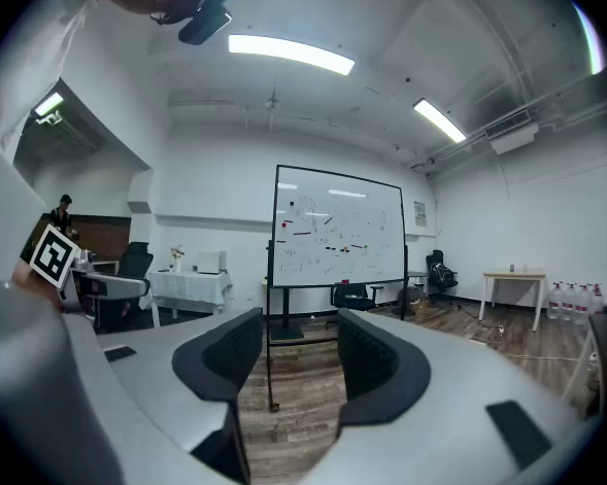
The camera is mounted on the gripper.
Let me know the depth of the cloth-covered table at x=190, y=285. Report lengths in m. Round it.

1.5

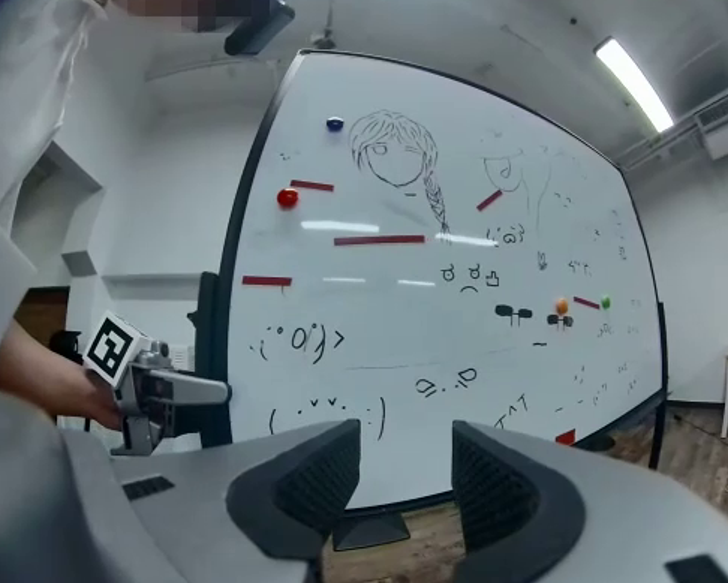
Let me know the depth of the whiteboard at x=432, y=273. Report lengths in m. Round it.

0.3

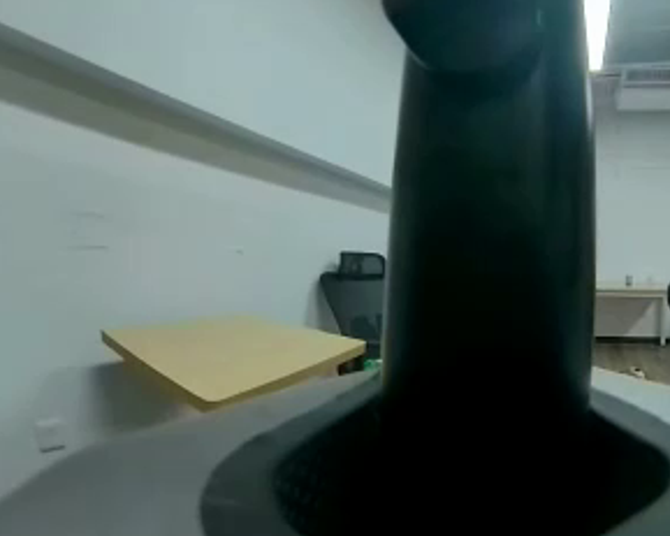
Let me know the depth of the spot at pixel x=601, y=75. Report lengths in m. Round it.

2.9

